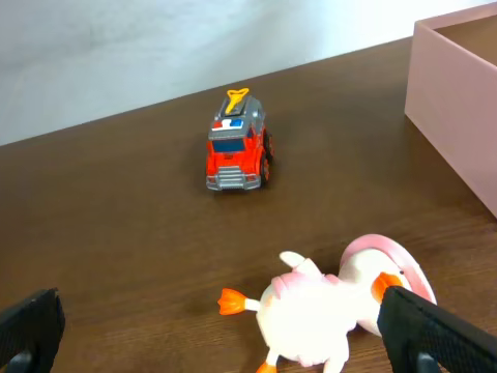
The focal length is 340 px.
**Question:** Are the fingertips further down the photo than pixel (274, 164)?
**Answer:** yes

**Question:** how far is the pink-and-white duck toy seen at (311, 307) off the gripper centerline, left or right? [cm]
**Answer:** right 5

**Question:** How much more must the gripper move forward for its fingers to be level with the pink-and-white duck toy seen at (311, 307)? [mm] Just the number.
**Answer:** 71

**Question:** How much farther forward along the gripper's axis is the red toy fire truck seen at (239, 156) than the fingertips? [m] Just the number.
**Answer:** 0.24

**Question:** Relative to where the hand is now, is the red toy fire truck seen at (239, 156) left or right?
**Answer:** right

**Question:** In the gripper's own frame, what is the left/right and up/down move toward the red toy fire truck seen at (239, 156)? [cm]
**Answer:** right 2, then down 5

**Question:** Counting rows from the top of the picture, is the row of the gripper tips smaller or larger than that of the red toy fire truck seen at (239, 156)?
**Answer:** larger

